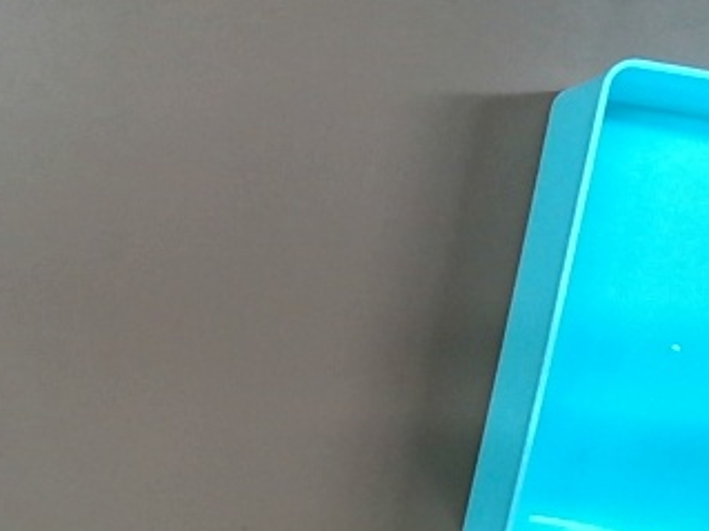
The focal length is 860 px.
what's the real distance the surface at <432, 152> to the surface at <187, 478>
261 millimetres.

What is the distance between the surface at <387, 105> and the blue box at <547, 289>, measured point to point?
148 millimetres.

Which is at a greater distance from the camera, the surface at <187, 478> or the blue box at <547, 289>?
The surface at <187, 478>.

